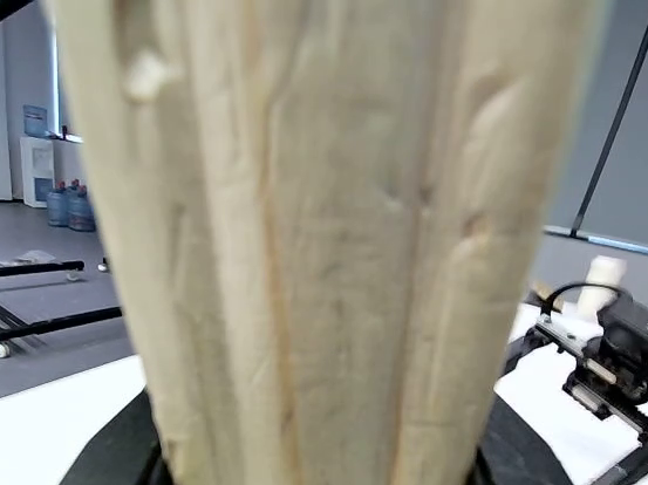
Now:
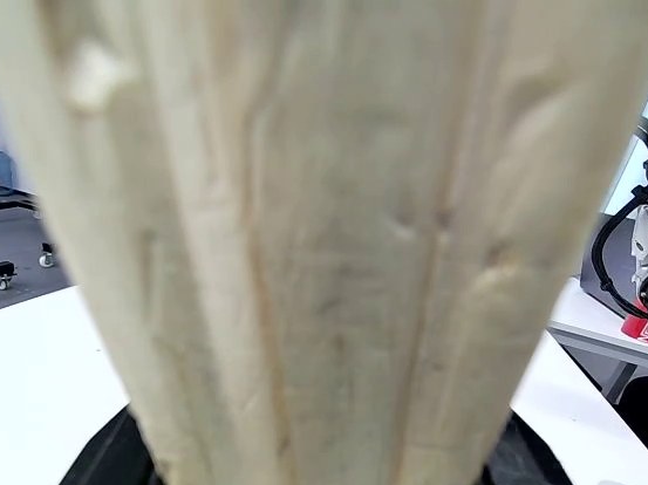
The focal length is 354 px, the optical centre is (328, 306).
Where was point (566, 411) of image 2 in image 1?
out of view
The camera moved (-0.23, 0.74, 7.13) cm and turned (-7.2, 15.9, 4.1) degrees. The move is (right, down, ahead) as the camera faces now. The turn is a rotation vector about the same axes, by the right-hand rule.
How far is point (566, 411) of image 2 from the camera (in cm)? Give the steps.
In image 1: out of view, so can't triangulate
Estimated depth: about 42.2 cm
